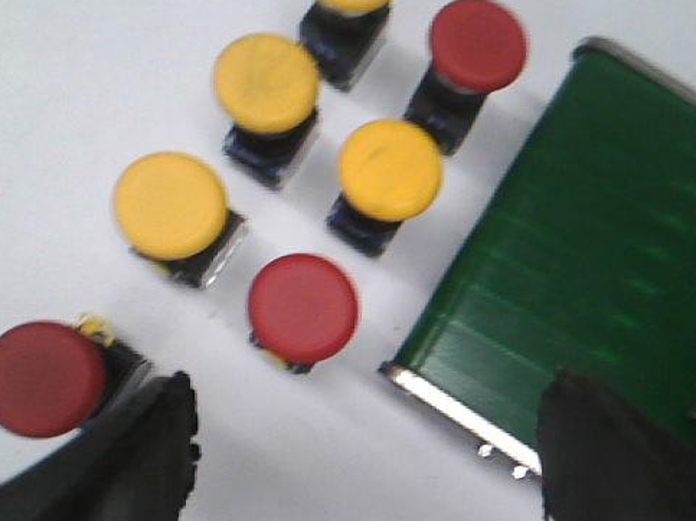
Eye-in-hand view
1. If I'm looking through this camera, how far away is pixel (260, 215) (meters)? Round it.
I'd estimate 0.32 m.
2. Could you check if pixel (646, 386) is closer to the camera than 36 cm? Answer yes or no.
yes
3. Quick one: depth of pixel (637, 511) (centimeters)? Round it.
The camera is 9 cm from pixel (637, 511).
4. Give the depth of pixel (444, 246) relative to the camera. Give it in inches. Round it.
It's roughly 13 in from the lens.
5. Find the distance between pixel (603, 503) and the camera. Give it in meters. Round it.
0.10 m.
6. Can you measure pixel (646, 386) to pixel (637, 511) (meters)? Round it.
~0.18 m
